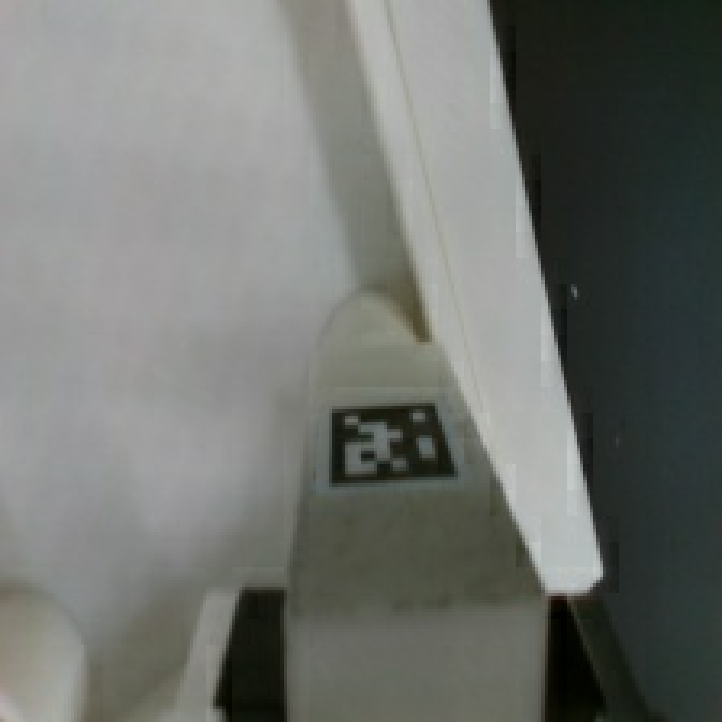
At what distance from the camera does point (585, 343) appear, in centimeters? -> Approximately 15.8 cm
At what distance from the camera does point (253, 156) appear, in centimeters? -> Approximately 13.9 cm
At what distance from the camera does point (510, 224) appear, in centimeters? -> Approximately 12.1 cm
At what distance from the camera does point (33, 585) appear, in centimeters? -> Approximately 15.3 cm
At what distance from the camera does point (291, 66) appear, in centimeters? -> Approximately 13.6 cm
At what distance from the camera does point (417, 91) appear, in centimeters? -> Approximately 11.5 cm
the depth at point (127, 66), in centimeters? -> Approximately 13.3 cm
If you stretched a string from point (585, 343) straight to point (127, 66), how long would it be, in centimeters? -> Approximately 13.8 cm
